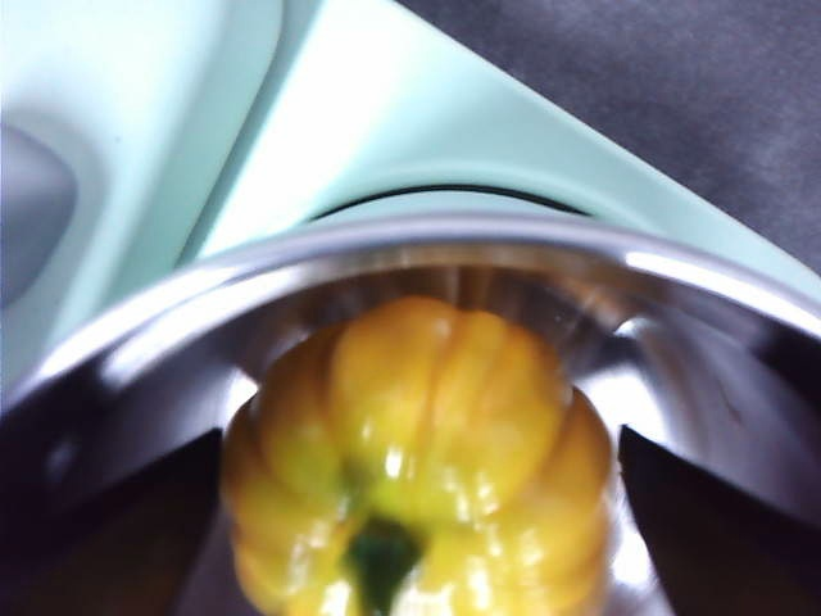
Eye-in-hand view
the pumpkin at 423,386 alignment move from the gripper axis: Left: 0.0cm / up: 2.4cm.
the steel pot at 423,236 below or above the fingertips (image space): Above.
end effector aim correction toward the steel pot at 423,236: Left: 0.0cm / up: 3.7cm.
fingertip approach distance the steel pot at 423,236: 3.1cm.
